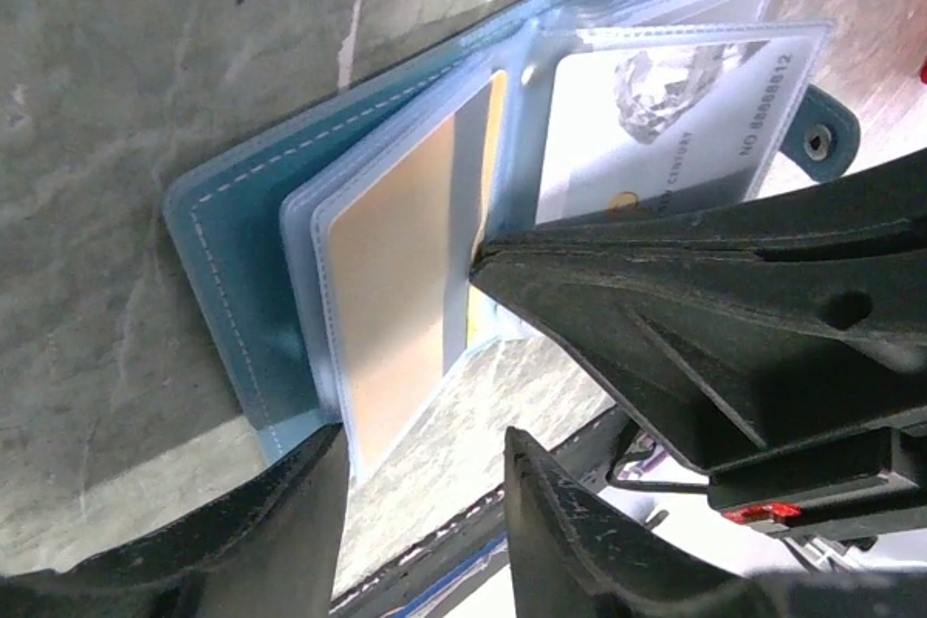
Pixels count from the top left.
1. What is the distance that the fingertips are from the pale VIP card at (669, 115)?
~89 millimeters
